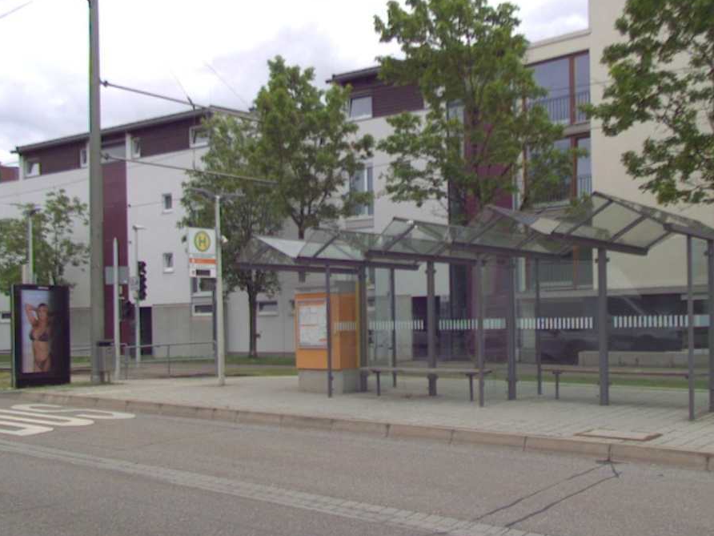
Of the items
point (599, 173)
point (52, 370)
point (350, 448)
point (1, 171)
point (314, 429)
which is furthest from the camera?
point (1, 171)

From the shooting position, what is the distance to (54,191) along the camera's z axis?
1635 inches

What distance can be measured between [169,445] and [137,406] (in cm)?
386

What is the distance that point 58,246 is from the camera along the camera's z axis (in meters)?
41.2

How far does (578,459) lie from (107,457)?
220 inches

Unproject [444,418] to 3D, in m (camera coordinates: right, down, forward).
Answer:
(1.17, 1.98, 10.68)

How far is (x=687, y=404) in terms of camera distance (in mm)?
11383

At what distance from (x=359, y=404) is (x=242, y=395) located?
10.0 ft

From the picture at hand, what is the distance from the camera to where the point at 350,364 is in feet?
46.9

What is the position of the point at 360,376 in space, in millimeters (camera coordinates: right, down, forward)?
(53, 1962, 14623)

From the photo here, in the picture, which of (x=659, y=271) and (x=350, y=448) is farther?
(x=659, y=271)

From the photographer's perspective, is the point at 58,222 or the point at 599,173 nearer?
the point at 599,173

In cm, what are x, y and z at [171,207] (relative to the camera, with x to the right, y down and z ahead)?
(-863, -271, 3718)

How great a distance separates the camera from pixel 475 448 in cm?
932

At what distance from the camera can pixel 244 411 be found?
12.3m

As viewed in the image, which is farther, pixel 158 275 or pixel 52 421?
pixel 158 275

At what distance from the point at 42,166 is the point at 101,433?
111 feet

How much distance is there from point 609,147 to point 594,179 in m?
1.09

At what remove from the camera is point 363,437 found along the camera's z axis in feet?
33.8

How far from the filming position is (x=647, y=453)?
8147 millimetres

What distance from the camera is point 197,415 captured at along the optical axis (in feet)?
42.0

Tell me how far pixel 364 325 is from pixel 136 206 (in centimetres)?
2659

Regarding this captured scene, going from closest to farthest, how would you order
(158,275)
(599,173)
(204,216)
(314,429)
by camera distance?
(314,429)
(599,173)
(204,216)
(158,275)
